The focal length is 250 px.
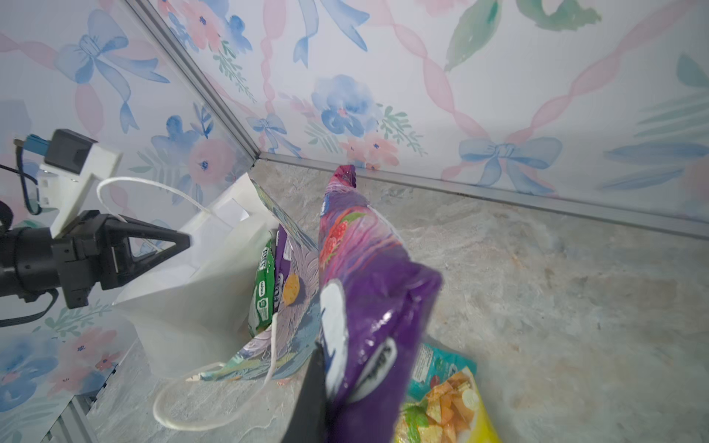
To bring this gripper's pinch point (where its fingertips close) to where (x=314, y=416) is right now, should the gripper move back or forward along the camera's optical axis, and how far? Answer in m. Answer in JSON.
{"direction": "back", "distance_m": 0.032}

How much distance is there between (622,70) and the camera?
278 millimetres

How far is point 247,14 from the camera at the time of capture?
0.441m

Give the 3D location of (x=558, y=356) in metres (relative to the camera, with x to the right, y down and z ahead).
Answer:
(0.298, 0.168, 0.331)

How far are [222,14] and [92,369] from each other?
2.632 ft

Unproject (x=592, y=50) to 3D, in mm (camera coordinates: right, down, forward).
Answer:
(287, -179, 277)

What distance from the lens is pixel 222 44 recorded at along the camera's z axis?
52.5 cm

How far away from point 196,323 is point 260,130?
0.528 m

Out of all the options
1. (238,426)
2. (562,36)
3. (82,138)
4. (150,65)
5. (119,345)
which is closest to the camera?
(82,138)

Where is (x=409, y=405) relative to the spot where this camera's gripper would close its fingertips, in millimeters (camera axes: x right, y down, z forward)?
(98, 175, 233)

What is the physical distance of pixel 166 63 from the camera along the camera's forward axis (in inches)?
23.19

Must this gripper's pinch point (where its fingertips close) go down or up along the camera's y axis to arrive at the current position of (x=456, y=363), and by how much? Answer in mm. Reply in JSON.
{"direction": "down", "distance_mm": 140}

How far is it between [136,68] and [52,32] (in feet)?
0.403

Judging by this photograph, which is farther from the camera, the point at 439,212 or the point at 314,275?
the point at 439,212

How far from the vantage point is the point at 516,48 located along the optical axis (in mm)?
306

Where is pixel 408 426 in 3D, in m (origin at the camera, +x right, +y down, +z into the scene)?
(0.092, 0.239, 0.310)

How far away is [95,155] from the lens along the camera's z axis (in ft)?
0.768

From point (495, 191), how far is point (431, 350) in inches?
12.24

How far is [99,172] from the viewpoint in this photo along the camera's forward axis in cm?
23.8

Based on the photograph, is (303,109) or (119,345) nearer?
(303,109)

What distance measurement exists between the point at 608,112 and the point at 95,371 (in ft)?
3.536

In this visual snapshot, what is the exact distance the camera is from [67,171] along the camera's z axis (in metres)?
0.227

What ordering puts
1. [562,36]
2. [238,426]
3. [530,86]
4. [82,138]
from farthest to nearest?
1. [238,426]
2. [530,86]
3. [562,36]
4. [82,138]

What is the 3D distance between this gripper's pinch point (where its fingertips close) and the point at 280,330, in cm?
13.8

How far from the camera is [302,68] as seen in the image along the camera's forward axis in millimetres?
480

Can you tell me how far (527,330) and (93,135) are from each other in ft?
2.784

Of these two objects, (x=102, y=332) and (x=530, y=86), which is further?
(x=102, y=332)
